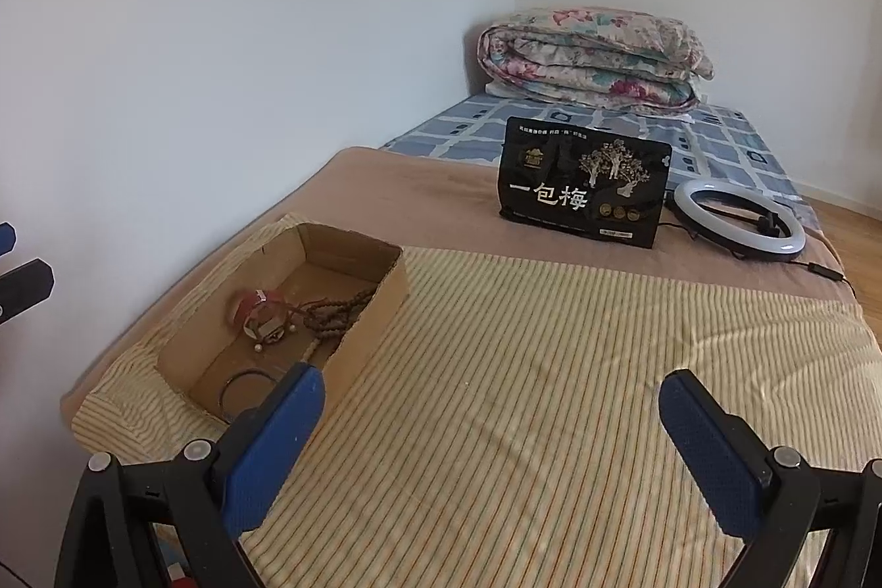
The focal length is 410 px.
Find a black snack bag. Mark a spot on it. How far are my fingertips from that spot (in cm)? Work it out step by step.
Where the fingertips would meet: pixel (490, 360), depth ≈ 12.9 cm
Black snack bag: pixel (596, 185), depth ≈ 53.9 cm
Ahead = object depth − fingertip depth = 53.9 − 12.9 = 41.0 cm
Right of the fingertips ≈ 14.9 cm
Down from the fingertips ≈ -12.4 cm
Total distance = √(ahead² + right² + down²) = √(41.0² + 14.9² + (-12.4)²) = 45.4 cm
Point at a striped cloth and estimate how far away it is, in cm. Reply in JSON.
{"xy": [497, 487], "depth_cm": 27.7}
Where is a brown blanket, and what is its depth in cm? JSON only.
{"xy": [398, 199], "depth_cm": 65.6}
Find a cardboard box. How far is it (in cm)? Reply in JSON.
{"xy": [311, 262], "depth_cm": 49.4}
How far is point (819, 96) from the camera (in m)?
1.210
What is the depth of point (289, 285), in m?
0.457
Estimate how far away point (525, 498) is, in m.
0.268
